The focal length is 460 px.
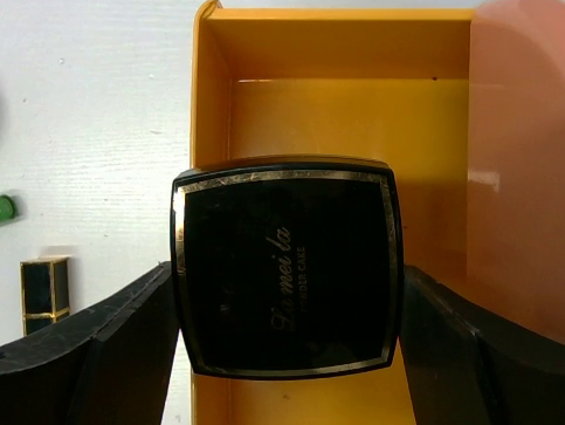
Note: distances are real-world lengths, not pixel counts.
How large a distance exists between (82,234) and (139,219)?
43 mm

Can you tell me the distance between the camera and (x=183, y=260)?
0.130 meters

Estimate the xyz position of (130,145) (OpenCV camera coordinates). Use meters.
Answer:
(-0.108, -0.047, 0.327)

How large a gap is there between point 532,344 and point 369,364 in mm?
64

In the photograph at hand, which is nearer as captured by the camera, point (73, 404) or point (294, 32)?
point (73, 404)

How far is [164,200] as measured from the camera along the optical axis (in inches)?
12.89

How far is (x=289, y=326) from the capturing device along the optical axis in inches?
5.26

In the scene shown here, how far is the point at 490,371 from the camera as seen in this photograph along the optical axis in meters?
0.075

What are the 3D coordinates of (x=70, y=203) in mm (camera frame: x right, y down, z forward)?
(-151, -7, 329)

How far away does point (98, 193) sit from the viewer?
0.328 meters

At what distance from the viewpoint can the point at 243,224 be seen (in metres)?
0.128

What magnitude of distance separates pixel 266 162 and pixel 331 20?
0.236ft

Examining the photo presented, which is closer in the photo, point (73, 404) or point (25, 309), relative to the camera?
point (73, 404)

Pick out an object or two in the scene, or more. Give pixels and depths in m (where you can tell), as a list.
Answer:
- square black gold-trimmed compact (287, 264): 0.129 m
- open orange plastic drawer (326, 93)

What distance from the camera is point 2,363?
70mm

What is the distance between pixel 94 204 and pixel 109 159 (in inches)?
1.32

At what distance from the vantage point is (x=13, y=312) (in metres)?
0.332
